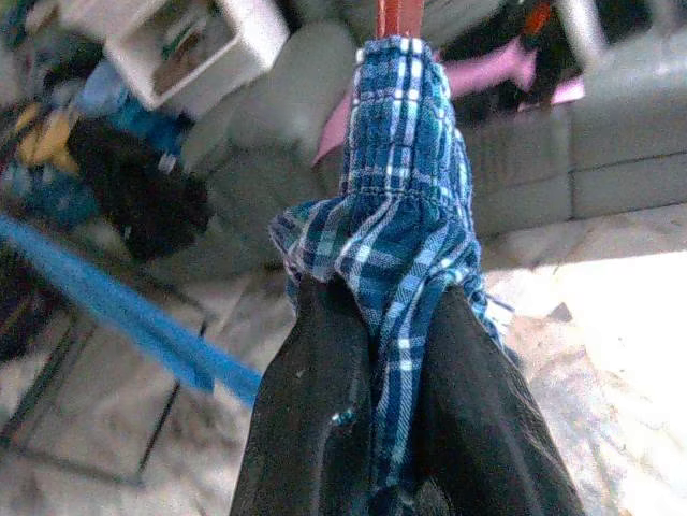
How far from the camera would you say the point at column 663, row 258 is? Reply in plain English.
The camera is 95.7 centimeters from the point at column 663, row 258.

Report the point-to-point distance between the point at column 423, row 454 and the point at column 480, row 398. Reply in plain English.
Just about 1.2 centimeters.

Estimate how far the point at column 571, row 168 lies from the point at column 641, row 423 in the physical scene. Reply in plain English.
51.7 centimeters or so.

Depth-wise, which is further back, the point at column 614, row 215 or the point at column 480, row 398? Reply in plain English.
That's the point at column 614, row 215.

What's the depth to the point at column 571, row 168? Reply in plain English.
It's about 93.5 centimeters away.

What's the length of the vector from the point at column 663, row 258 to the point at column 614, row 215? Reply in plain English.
About 15.9 centimeters, straight-line.

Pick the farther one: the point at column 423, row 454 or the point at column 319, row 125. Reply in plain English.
That would be the point at column 319, row 125.

